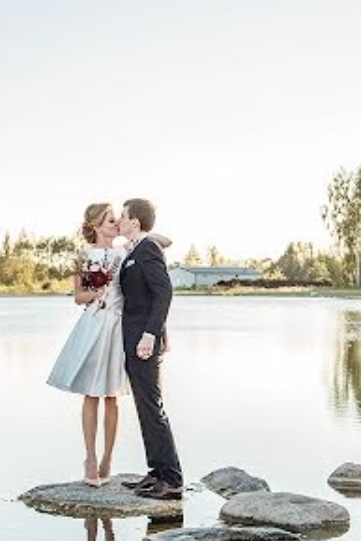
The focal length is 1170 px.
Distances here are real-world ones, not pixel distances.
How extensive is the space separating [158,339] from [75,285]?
822 millimetres

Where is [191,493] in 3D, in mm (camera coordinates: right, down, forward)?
(88, 1737, 9072)

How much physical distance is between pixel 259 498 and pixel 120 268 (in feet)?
6.83

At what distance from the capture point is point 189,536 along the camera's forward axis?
706 centimetres

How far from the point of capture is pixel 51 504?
8.42m

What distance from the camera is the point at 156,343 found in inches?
354

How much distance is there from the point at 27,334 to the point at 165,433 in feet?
86.5

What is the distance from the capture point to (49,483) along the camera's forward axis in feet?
29.6

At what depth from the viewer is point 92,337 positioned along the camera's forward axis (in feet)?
30.1

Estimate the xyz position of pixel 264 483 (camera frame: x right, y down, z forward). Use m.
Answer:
(0.65, 1.65, 9.03)

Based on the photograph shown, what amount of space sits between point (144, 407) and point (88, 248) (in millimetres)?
1350

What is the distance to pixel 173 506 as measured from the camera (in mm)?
8491

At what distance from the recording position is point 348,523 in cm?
804

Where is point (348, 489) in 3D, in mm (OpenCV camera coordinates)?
(1355, 1761, 9378)

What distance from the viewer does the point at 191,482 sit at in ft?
31.5

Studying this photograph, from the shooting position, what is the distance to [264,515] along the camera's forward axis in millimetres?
7989

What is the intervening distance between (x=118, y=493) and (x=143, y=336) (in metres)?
1.20

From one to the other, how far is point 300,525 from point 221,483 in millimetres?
1412
